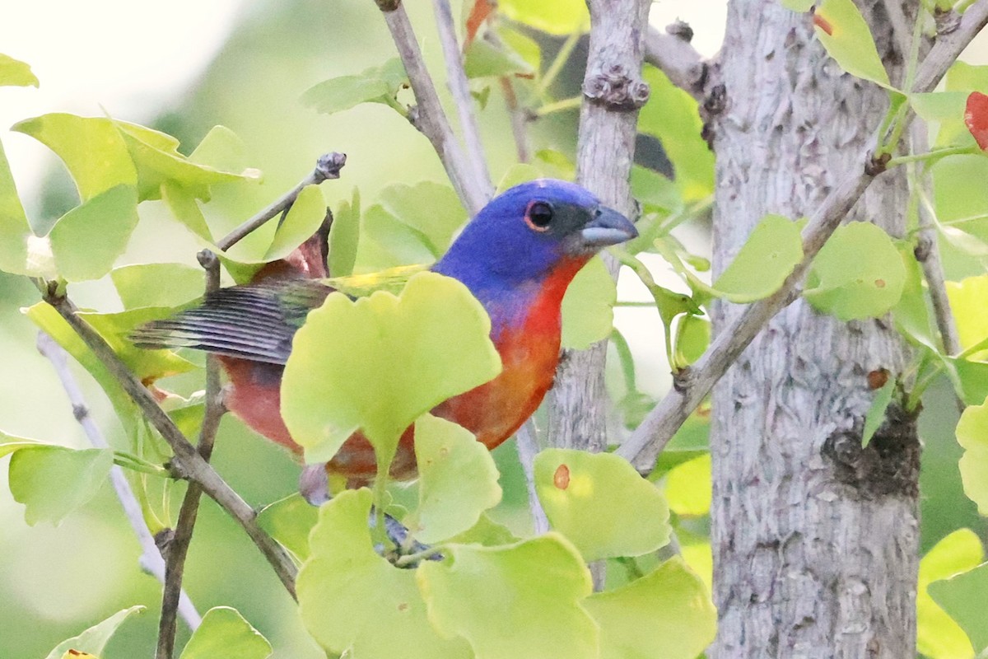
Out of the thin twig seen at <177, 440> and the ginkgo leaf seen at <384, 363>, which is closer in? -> the ginkgo leaf
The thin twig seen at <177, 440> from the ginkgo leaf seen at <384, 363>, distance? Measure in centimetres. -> 7.3 centimetres
